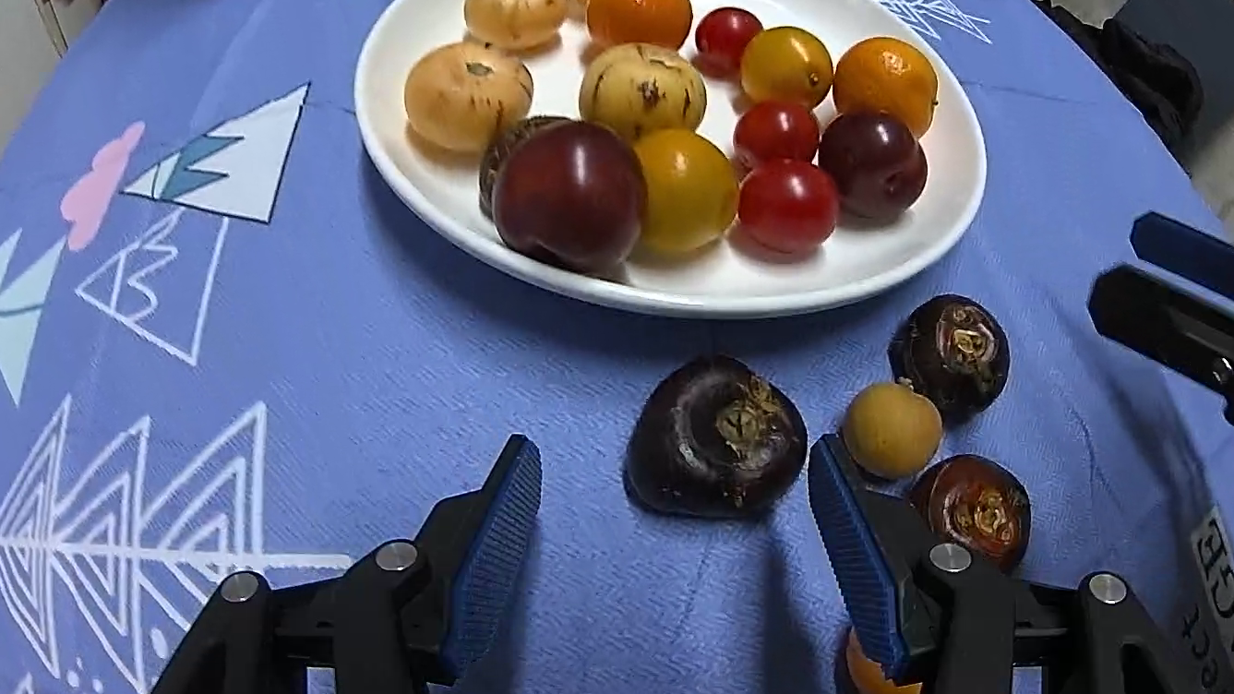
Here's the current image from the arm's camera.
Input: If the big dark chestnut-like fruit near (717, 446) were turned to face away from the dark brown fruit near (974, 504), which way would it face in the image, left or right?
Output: left
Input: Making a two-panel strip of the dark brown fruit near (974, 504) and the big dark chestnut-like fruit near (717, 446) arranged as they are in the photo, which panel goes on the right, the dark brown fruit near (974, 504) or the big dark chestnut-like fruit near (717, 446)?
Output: the dark brown fruit
